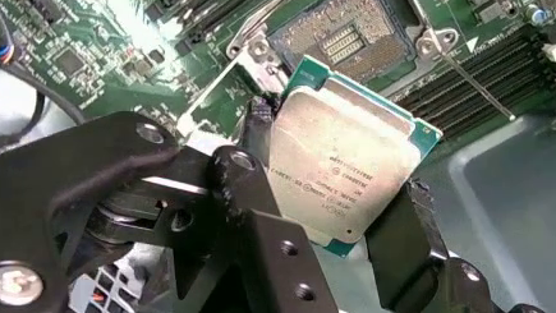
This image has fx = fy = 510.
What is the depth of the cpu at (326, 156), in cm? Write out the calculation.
Physical span ≈ 4.2 cm
Edge pixels: (271, 125), (395, 196)
Span in pixels = √((395 − 271)² + (196 − 125)²) = 143 px
Distance from the camera = focal length × physical span ÷ span in pixels = 510 × 4.2 ÷ 143 = 15.0 cm
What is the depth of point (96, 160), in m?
0.090
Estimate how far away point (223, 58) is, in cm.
26.2
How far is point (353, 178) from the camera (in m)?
0.147
